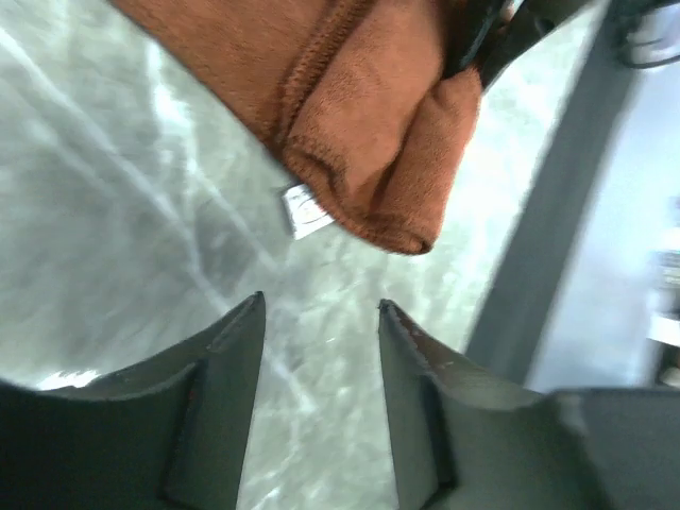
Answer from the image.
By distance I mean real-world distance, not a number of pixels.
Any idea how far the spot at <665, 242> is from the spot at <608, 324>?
9.9 inches
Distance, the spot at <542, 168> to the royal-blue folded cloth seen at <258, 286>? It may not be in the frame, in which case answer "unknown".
unknown
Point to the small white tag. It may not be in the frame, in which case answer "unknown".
<306, 210>
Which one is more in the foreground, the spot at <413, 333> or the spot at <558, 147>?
The spot at <413, 333>
